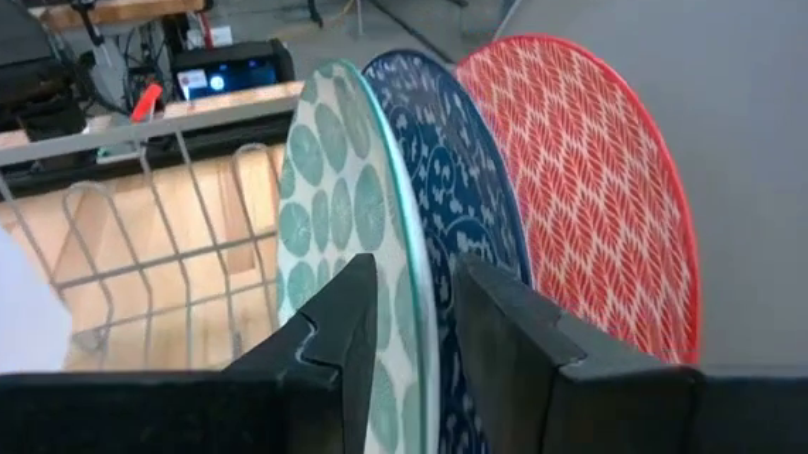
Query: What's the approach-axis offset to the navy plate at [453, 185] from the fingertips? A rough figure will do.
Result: 0.03 meters
